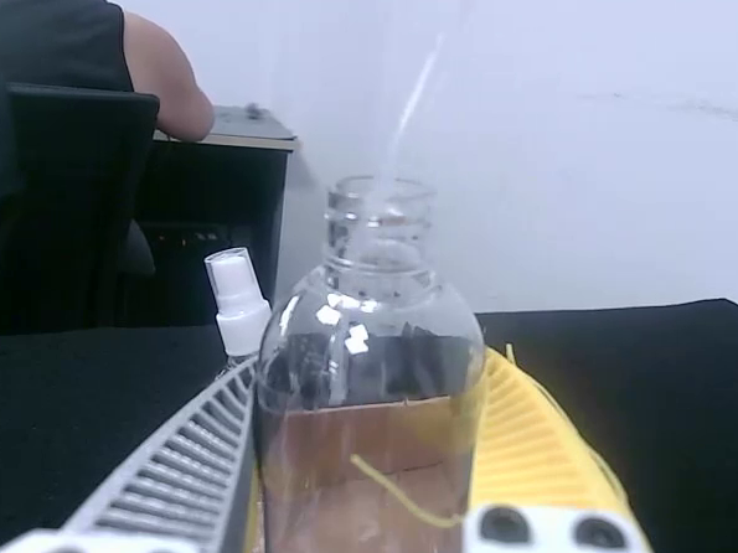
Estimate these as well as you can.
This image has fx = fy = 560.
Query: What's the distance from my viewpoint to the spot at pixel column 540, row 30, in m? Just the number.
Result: 1.028
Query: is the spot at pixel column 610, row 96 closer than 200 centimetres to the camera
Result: yep
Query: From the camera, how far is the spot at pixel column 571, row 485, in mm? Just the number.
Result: 89
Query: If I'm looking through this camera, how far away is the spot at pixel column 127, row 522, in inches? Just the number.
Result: 3.2
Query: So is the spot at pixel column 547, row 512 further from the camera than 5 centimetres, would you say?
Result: yep
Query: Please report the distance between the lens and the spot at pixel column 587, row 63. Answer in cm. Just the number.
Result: 97.1
